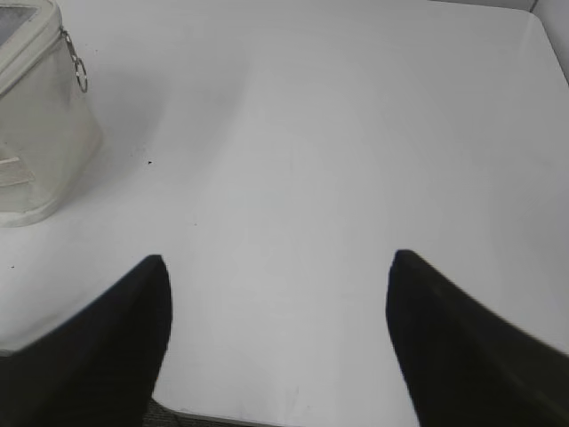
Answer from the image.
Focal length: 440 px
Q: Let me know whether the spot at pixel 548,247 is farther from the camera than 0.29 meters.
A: yes
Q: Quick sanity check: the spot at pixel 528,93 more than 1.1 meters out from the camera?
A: no
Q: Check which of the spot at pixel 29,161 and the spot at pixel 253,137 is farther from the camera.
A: spot at pixel 253,137
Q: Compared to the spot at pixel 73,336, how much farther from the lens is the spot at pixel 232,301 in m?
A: 0.266
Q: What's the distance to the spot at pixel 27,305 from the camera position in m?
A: 0.340
